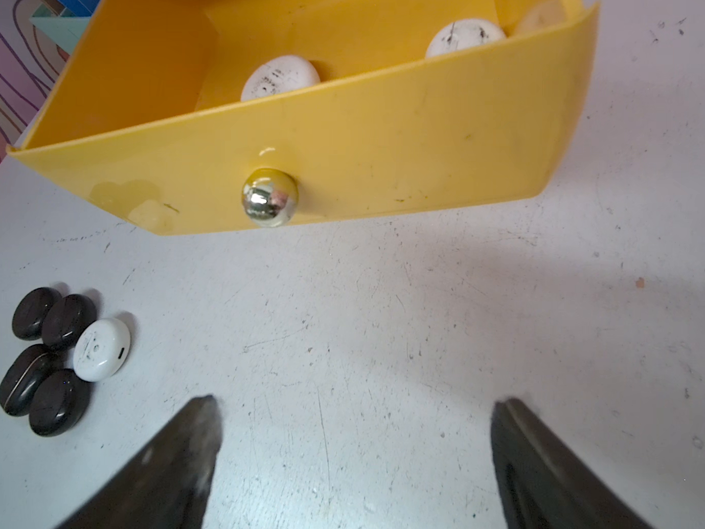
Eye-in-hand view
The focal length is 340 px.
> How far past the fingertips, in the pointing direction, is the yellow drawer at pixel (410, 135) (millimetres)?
approx. 53 mm
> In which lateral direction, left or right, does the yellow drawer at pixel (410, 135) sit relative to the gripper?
right
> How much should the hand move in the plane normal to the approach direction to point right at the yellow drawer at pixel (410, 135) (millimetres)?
right 15 mm, up 61 mm
